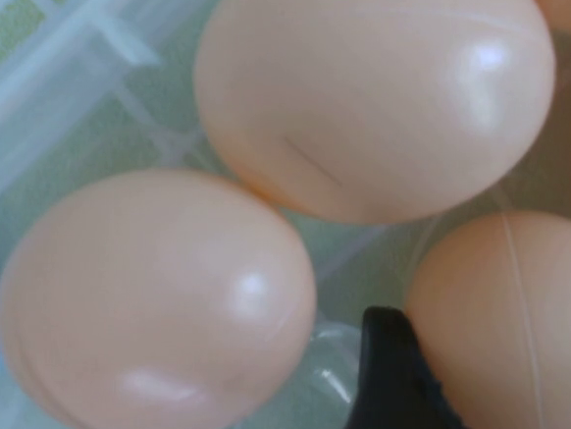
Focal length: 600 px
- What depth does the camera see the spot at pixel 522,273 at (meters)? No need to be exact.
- Maybe 0.10 m.
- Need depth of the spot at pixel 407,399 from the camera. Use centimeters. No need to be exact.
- The spot at pixel 407,399 sits about 8 cm away.
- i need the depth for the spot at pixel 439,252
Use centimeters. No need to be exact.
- Looks like 11 cm.
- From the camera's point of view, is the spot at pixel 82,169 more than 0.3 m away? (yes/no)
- no
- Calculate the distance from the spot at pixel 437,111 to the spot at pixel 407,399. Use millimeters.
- Close to 38 mm.
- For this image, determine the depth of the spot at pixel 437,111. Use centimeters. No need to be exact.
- Estimated at 8 cm.
